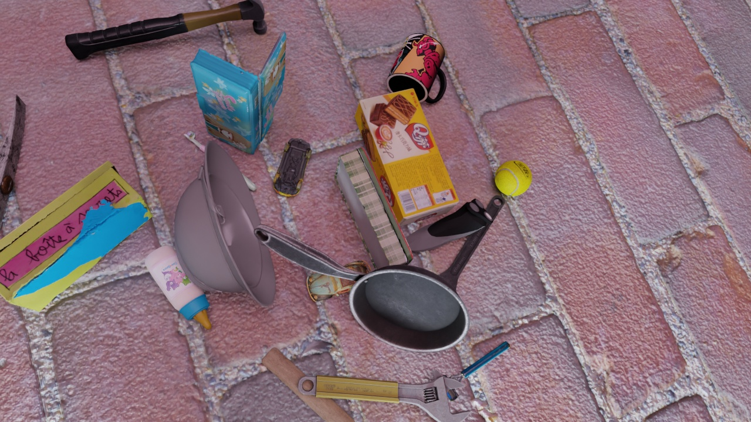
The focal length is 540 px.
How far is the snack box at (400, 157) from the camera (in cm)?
96.1
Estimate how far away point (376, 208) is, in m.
0.865
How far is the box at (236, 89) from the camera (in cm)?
85.0
